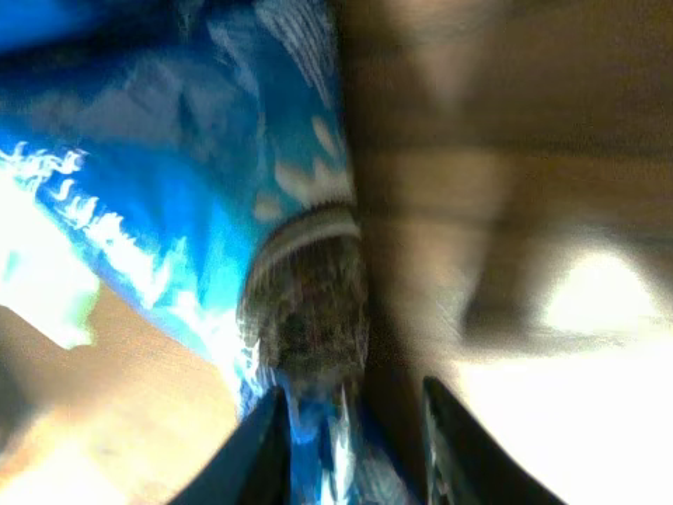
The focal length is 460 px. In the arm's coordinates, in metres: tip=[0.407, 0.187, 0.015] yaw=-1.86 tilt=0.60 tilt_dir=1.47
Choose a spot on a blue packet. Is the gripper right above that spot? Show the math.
Blue packet: at (164, 139)
Going straight down, the gripper lands at: (399, 348)
Error right in the image: about -0.039 m
Error up in the image: about 0.052 m
Image right, in the arm's axes = (cos(yaw), sin(yaw)) = (cos(-1.86), sin(-1.86)) = (-0.285, -0.958)
Image up, in the arm's axes = (-sin(yaw), cos(yaw)) = (0.958, -0.285)
Move = error right * image right + error up * image up = -0.039 * (-0.285, -0.958) + 0.052 * (0.958, -0.285) = (0.061, 0.023) m
Target = tip + move = (0.407, 0.187) + (0.061, 0.023) = (0.468, 0.210) m
Length of the move = sqrt(0.061^2 + 0.023^2) = 0.065 m
Lined up (within 0.02 m)? 0.065 >= 0.02, so no
